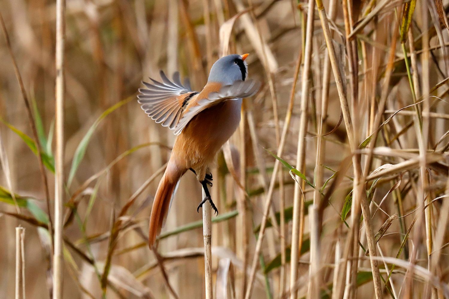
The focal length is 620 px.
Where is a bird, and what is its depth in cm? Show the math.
Pixel: (195, 126)
Opposite edges: (149, 247), (225, 56)
Size in the image = sqrt((225 - 149)**2 + (247 - 56)**2) = 206 px
Actual size ~ 15.0 cm
Distance = focal length * actual size / size in the image = 620 * 15.0 / 206 = 45.1 cm
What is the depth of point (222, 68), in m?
0.435
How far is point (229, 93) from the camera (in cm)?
36.2
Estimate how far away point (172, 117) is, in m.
0.467
